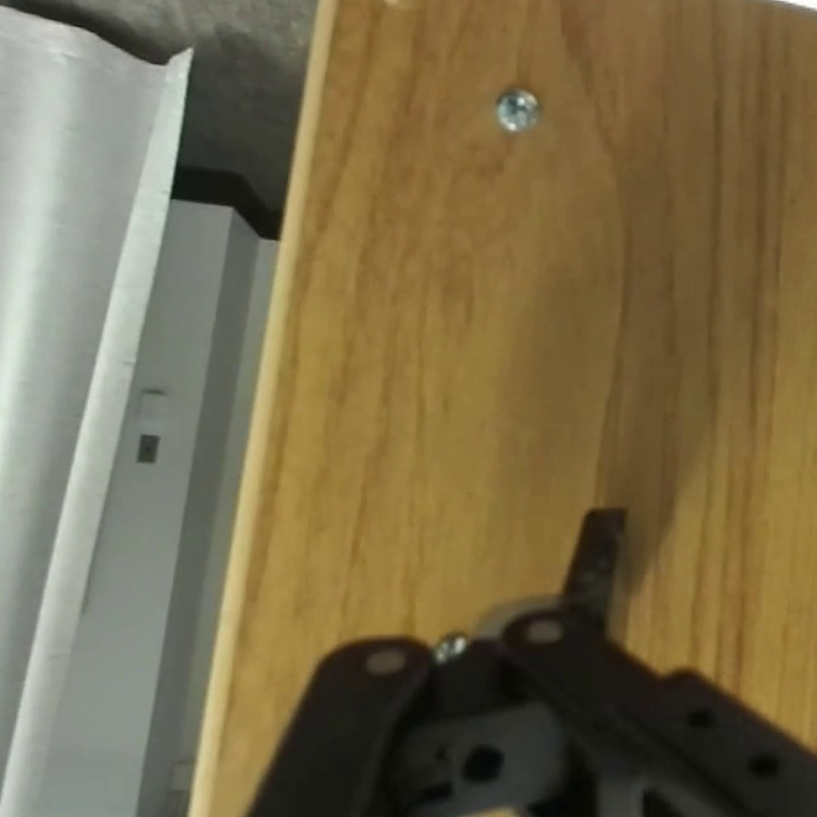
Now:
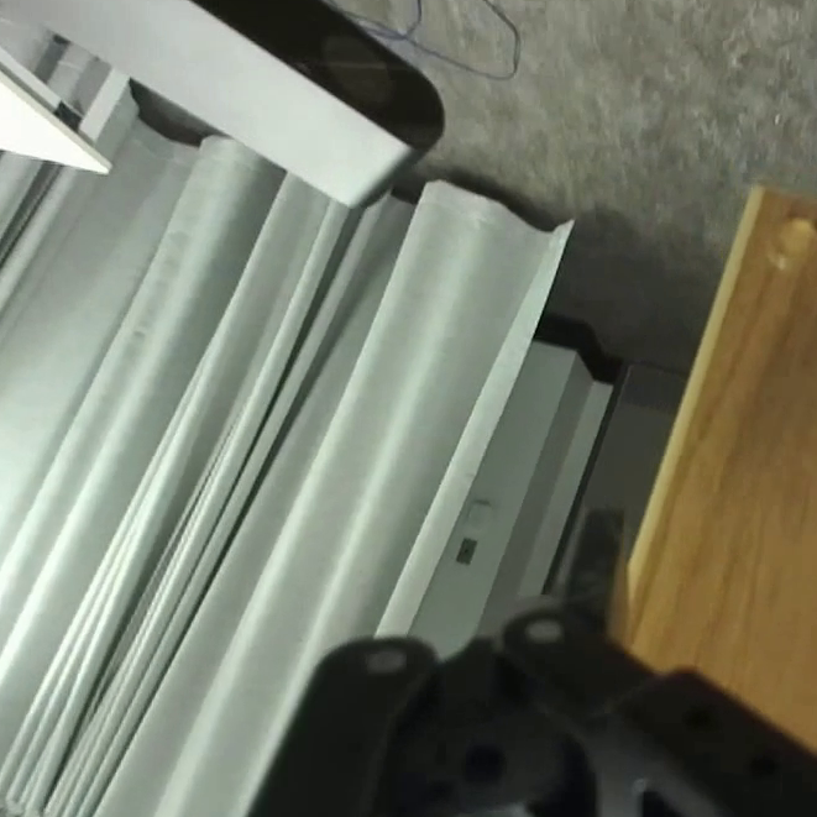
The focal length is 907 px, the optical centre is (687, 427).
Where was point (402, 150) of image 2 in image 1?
out of view
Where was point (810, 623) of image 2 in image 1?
[498, 433]
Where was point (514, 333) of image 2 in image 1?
[145, 192]
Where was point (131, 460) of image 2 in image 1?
out of view
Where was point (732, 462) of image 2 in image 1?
[365, 252]
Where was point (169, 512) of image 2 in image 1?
out of view
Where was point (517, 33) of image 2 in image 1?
out of view
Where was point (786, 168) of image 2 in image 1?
out of view
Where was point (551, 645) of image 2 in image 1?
on the gripper
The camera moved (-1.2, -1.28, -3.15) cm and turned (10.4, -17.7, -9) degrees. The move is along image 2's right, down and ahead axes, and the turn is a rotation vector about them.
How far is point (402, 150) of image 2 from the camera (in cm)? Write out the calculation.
Same point in image 1: out of view, so can't triangulate
Depth by eye ~ 24.3 cm
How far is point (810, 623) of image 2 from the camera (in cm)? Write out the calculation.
Same point in image 1: (498, 433)
Lens distortion: small
Corrected for the turn = (498, 433) rotated by (-10.4, 17.7, 9) degrees = (768, 591)
Shift in x = 768 - 810 = -42 px
Pixels from centre = 768 - 687 = 81 px
Depth = (focal length * move right - pixels from centre * move ahead) / shift = (907 * (-1.2) - 81 * (-3.15)) / (-42) = (-1088.4 - (-255.15)) / (-42) = -833.25 / (-42) = 19.8 cm
